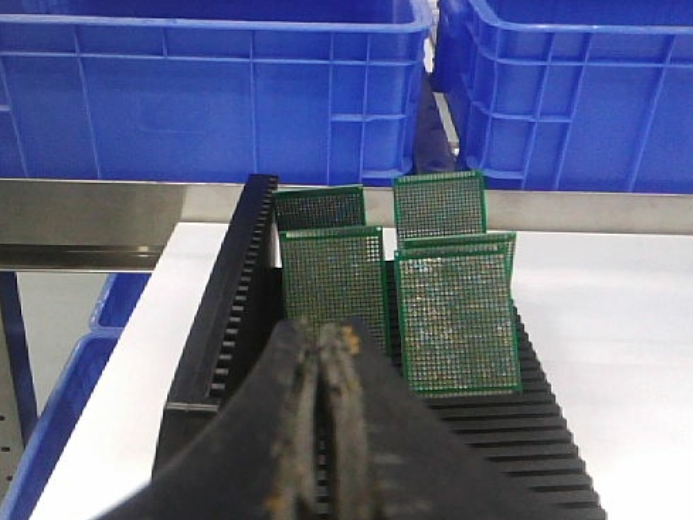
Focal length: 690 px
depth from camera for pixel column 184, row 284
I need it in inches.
About 20.5 inches from the camera.
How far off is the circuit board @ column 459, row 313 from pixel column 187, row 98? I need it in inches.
About 12.4 inches, straight-line.
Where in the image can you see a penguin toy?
The camera can't see the penguin toy from here.
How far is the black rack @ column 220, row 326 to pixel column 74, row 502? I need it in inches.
I get 4.5 inches.
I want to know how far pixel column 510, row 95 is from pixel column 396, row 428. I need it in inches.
Around 20.8 inches, point to point.
